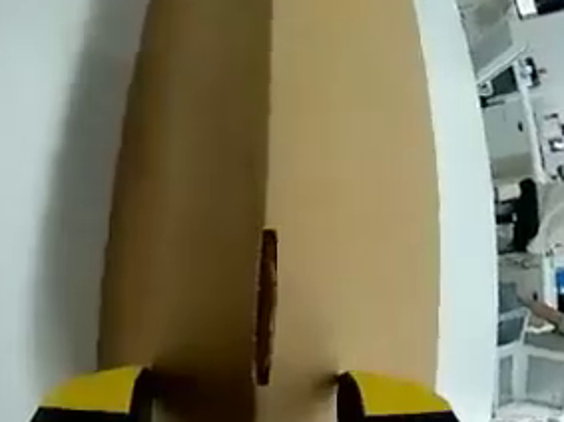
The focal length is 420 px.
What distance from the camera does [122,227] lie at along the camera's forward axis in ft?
0.55

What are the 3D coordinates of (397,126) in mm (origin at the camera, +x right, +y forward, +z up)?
(53, 183, 37)

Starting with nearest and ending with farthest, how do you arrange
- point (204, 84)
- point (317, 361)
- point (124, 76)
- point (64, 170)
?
point (317, 361)
point (204, 84)
point (64, 170)
point (124, 76)

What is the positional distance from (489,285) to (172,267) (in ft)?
2.39

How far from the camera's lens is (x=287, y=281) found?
4.46 inches

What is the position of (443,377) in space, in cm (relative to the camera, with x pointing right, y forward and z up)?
(20.9, 47.8, -21.0)

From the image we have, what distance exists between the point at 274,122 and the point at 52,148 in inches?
4.52

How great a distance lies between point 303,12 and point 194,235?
0.09m

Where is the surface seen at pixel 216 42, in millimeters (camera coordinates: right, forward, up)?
(-23, 143, 61)

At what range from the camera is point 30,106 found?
0.16m

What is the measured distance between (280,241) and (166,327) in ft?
0.16

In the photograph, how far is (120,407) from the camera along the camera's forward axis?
83 millimetres

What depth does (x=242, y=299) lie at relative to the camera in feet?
0.36

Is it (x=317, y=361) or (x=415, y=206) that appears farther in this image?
(x=415, y=206)

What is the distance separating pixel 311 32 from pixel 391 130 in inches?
2.32

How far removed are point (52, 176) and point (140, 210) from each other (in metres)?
0.05

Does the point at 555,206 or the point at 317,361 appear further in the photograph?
the point at 555,206

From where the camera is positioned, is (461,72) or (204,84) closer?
(204,84)

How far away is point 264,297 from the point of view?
0.11 metres

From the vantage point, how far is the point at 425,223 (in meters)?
0.20

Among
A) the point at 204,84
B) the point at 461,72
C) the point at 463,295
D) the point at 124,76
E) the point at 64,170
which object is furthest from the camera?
the point at 461,72

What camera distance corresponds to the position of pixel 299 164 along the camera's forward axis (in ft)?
0.41

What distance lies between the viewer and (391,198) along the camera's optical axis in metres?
0.17
